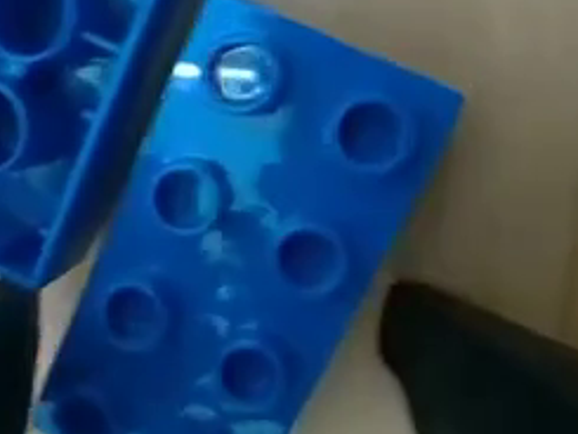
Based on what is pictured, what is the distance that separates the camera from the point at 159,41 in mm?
86

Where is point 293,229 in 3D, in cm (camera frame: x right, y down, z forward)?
(0.0, 0.1, 8.1)

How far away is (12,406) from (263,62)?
0.049m

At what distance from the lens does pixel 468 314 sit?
9.6cm

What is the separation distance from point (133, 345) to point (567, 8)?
0.065 metres

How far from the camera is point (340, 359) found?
0.355ft

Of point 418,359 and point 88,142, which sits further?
point 418,359

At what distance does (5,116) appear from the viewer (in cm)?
8.7

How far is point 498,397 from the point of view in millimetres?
86

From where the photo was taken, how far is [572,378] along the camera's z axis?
3.15 inches

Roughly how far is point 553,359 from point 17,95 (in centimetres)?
6.3

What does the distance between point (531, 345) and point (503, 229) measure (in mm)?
19

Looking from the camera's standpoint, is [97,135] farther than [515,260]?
No

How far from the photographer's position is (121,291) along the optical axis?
89 mm

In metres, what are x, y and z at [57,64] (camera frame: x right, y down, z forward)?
(-0.026, -0.017, 0.084)

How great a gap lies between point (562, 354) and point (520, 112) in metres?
0.030

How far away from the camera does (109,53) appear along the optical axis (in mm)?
86

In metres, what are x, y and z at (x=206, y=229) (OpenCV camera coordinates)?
(-0.009, 0.001, 0.083)

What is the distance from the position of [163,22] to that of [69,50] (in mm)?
11

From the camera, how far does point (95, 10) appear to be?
0.084 m
